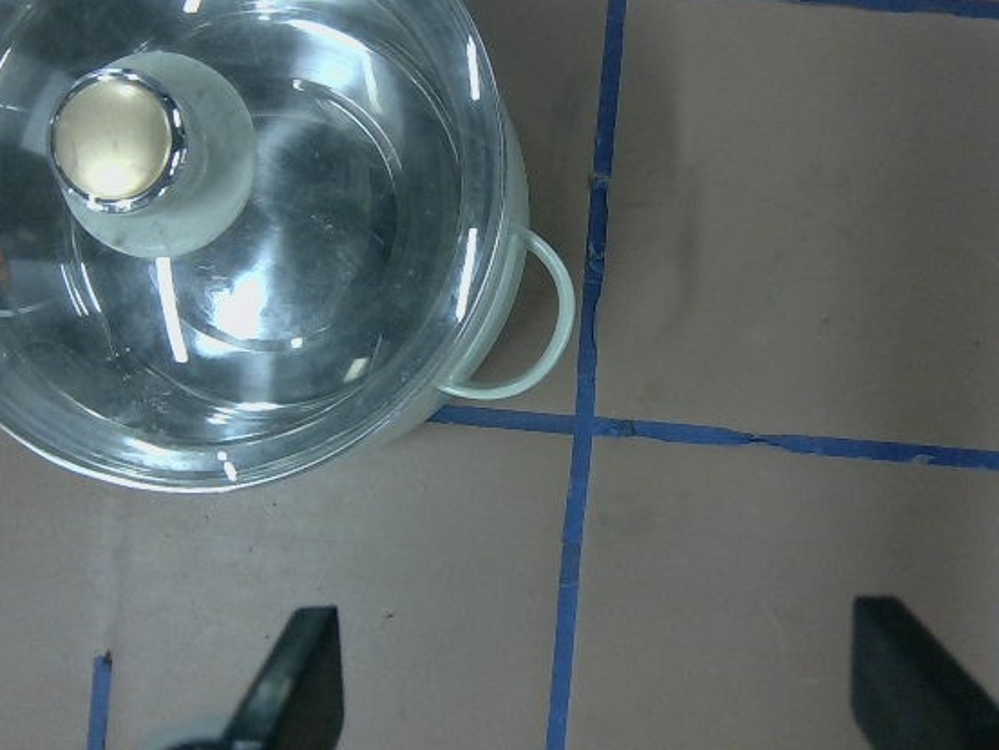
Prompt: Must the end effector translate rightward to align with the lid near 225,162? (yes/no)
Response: No.

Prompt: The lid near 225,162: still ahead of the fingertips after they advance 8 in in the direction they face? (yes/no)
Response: No.

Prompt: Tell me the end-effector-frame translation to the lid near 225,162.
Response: Left by 4.5 in, up by 3.9 in and forward by 5.2 in.

